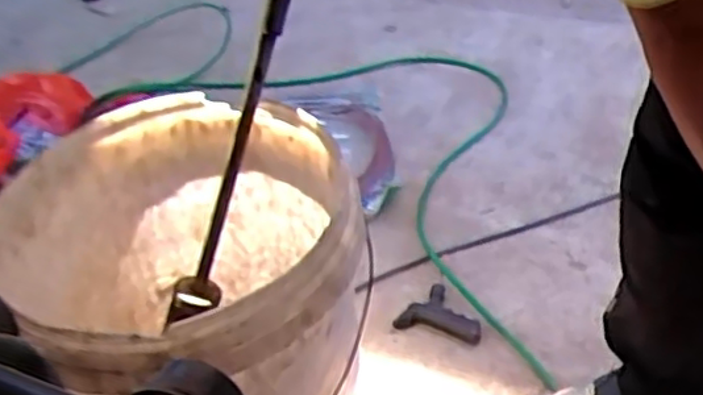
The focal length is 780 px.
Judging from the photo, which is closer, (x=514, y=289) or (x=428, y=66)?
(x=514, y=289)

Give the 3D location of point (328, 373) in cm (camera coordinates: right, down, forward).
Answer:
(-2.0, 15.0, 66.4)

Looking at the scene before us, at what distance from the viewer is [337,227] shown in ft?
1.998

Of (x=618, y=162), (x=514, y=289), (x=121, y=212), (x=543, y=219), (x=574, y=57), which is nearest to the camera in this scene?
(x=121, y=212)

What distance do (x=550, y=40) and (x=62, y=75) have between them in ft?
3.390

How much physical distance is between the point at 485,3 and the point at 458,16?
158mm

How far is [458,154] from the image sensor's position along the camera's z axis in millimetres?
1318

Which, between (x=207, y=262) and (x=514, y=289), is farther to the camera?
(x=514, y=289)

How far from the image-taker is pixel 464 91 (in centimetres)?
149.4

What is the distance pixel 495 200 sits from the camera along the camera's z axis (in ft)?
3.959

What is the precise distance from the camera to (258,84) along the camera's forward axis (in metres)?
0.750

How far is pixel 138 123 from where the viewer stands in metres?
0.803

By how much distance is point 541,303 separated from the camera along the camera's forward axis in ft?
3.321

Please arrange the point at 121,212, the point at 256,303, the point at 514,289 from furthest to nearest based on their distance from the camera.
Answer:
the point at 514,289 > the point at 121,212 > the point at 256,303

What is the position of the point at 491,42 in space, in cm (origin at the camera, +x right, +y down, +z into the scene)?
(31.1, -34.3, 172.2)

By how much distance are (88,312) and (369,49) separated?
1159 millimetres

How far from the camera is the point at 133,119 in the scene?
31.53 inches

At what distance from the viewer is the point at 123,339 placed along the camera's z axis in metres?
0.530

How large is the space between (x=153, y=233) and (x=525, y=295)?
0.491m

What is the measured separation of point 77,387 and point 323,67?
49.32 inches

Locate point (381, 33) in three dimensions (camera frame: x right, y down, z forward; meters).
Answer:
(0.073, -0.403, 1.907)

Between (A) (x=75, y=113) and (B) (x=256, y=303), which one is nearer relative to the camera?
(B) (x=256, y=303)

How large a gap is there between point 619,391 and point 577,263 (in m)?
0.288
